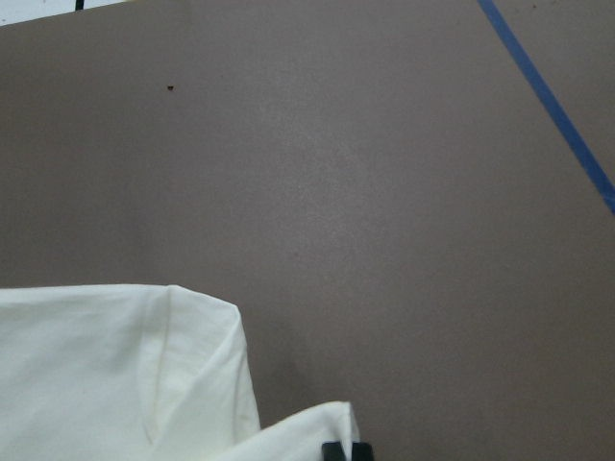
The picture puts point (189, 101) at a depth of 26.1 cm.
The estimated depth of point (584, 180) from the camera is 24.9 cm.
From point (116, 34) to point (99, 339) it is 19.1 cm.
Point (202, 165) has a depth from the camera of 24.4 cm.
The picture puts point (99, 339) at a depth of 20.3 cm.
